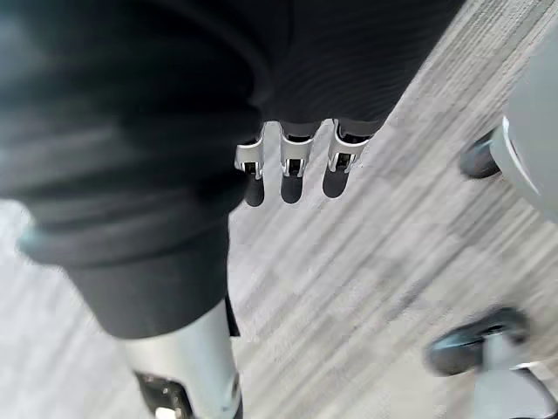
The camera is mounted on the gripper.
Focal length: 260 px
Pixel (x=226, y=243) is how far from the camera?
approximately 2.7in
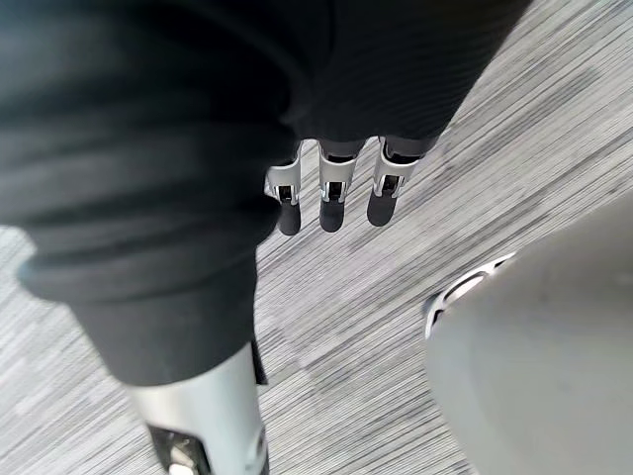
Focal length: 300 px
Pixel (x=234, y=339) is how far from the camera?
approximately 2.4in
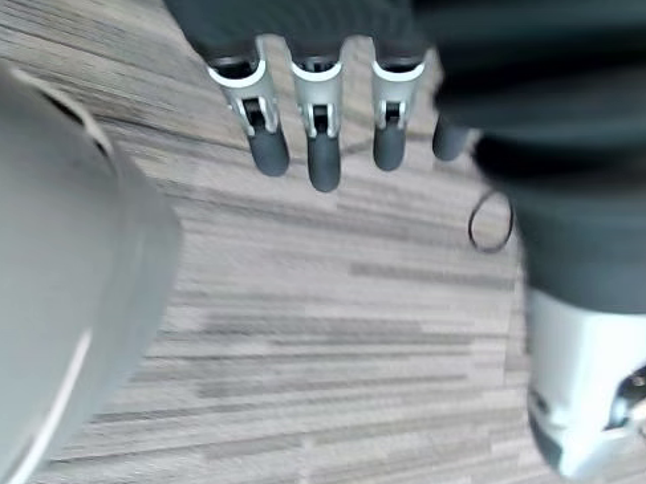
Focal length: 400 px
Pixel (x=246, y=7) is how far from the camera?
approximately 2.7in
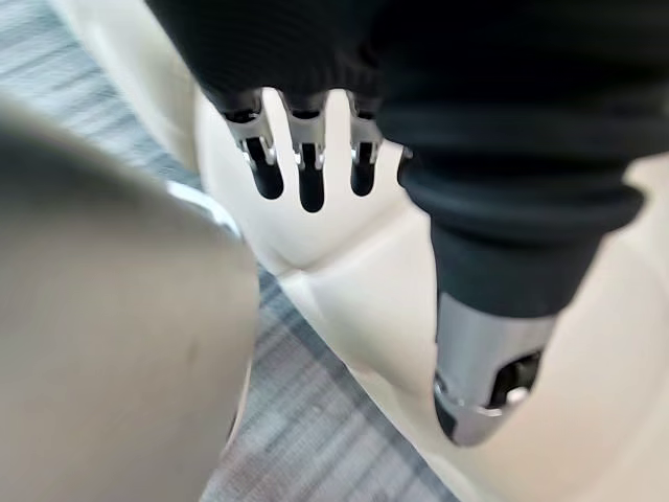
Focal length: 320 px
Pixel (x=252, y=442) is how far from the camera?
approximately 20.8in
